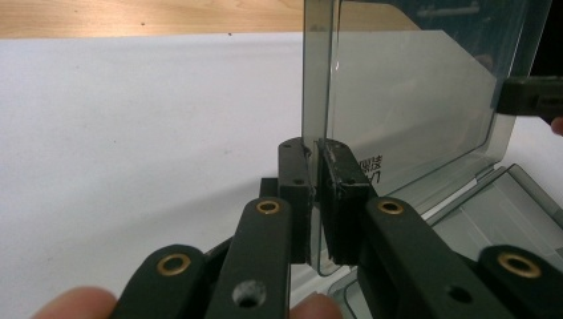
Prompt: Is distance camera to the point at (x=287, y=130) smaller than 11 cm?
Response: No.

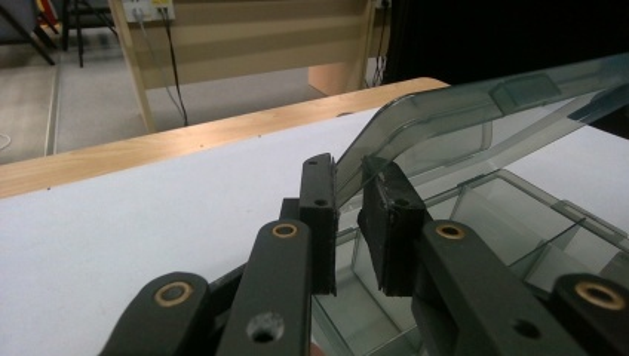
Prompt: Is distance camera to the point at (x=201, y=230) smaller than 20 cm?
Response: No.

